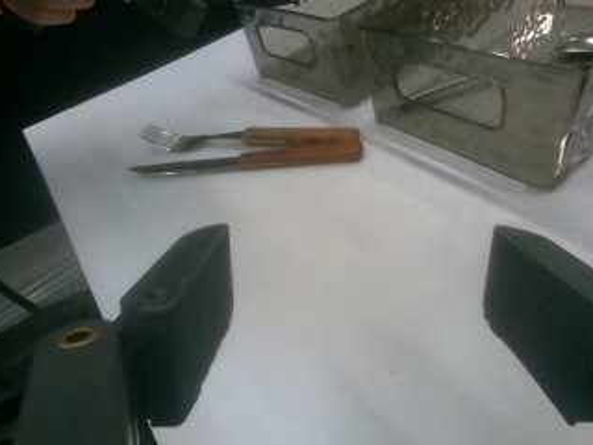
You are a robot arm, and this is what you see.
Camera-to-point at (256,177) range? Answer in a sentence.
The photo places the point at (256,177) at a depth of 31.1 cm.
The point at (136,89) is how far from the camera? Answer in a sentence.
In this image, the depth of the point at (136,89) is roughly 49.7 cm.
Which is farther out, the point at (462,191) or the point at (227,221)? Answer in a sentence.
When the point at (462,191) and the point at (227,221) are compared by camera distance, the farther is the point at (227,221).
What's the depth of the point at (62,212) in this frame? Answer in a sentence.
The distance between the lens and the point at (62,212) is 34.4 cm.
